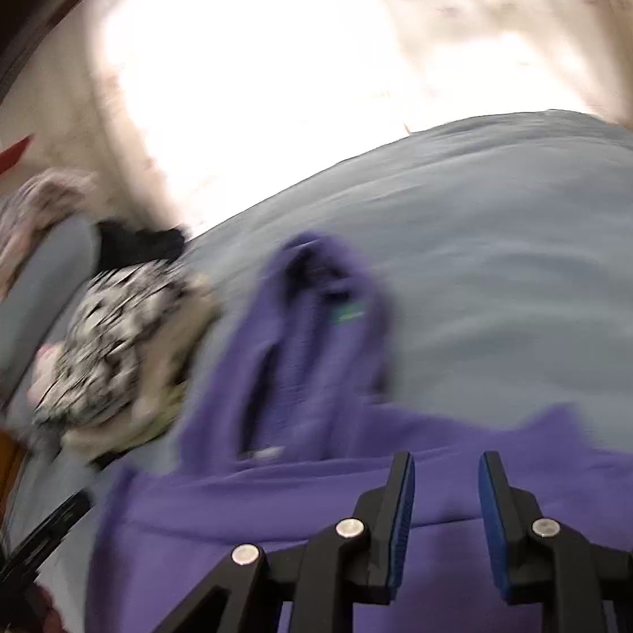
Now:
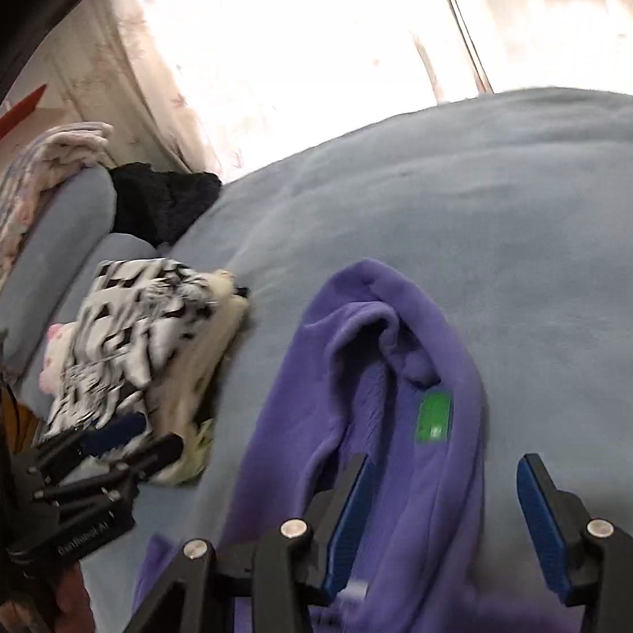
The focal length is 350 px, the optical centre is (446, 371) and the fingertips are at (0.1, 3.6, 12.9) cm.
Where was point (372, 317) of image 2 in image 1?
[306, 246]
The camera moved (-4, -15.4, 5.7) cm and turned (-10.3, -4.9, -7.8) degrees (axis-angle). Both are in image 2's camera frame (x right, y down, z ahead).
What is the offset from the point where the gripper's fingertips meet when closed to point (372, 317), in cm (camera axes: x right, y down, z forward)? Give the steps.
In image 1: (306, 246)
Lens distortion: too large to triangulate
Depth ≈ 25.3 cm
Right of the camera ≈ -5.5 cm
Down from the camera ≈ -4.0 cm
Offset = (right, down, depth) - fingertips = (-5.5, -4.0, 25.3) - (0.1, 3.6, 12.9) = (-5.6, -7.6, 12.4) cm
Between the fingers? no
